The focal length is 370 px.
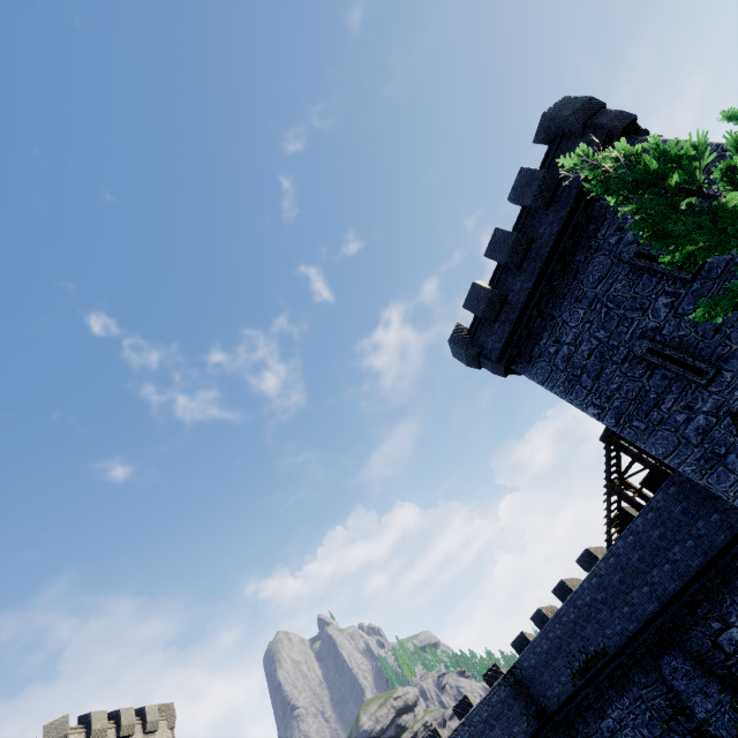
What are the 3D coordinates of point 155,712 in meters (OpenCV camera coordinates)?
(-18.32, 29.39, 31.61)

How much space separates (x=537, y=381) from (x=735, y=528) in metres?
8.73

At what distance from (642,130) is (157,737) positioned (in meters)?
51.4

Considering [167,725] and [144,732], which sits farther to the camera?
[167,725]

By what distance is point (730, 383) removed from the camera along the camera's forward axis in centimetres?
1165

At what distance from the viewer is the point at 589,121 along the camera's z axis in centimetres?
1384

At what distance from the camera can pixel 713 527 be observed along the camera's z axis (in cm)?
1443

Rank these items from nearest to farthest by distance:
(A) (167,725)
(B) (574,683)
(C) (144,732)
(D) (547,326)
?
1. (D) (547,326)
2. (B) (574,683)
3. (C) (144,732)
4. (A) (167,725)

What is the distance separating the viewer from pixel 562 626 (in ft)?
62.9

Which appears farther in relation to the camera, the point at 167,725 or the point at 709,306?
the point at 167,725

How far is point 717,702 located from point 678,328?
14584mm

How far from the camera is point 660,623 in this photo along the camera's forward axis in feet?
52.3

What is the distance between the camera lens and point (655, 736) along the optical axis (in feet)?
54.4

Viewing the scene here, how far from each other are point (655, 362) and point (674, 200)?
930cm

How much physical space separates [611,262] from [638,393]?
5.04 m

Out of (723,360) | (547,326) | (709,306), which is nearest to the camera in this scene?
(709,306)

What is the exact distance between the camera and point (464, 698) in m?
25.0

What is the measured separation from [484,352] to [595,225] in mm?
6772

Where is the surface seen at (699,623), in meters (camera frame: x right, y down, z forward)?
(13.55, 10.43, 15.13)

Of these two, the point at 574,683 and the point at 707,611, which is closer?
the point at 707,611

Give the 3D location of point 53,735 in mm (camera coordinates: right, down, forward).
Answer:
(-21487, 24944, 25141)

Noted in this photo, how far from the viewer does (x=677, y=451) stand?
1274 centimetres

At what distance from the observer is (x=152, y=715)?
3123 cm
